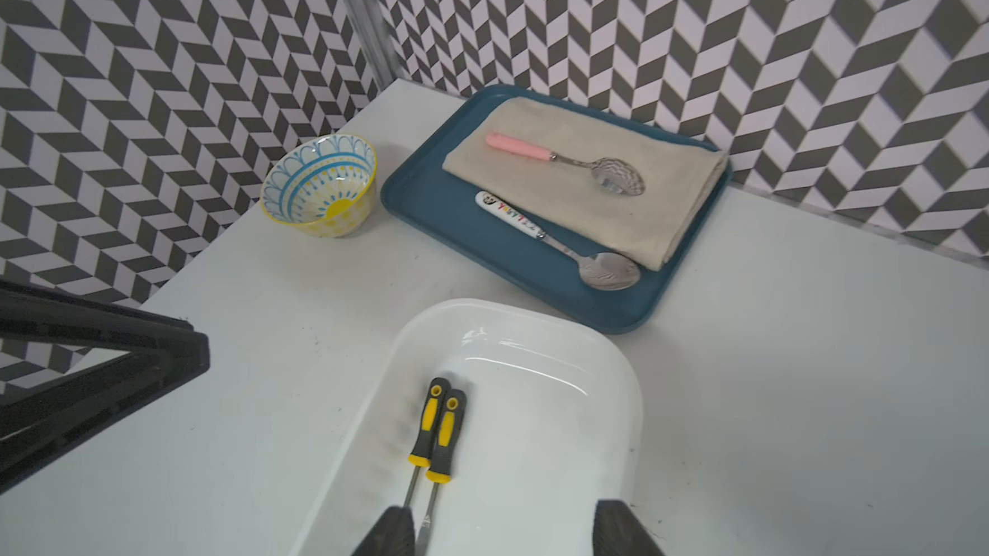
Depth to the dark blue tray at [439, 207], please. 40.7 centimeters.
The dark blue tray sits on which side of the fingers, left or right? Left.
